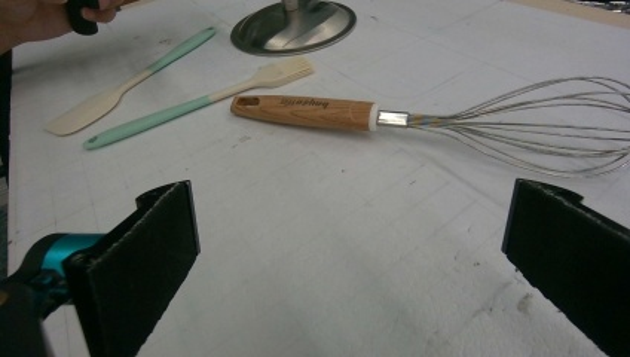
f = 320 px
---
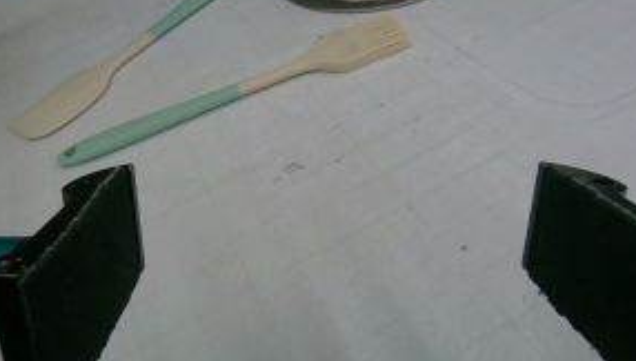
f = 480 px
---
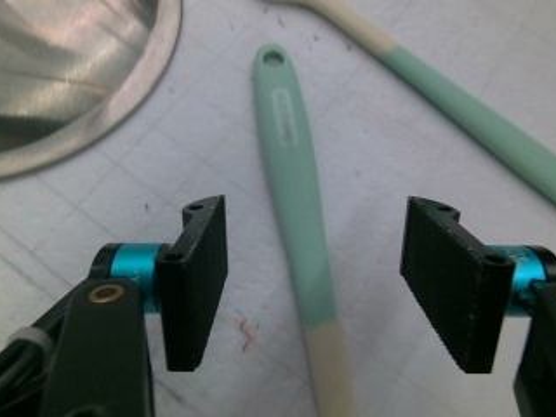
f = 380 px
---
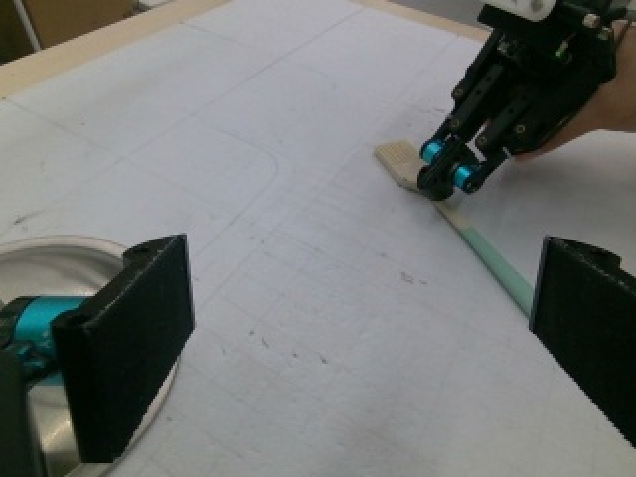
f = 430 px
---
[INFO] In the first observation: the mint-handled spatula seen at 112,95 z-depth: 310 mm.
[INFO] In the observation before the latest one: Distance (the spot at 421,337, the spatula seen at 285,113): 91 mm.
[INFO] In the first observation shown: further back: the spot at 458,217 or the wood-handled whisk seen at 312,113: The wood-handled whisk seen at 312,113.
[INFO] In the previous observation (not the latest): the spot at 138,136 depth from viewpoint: 136 mm.
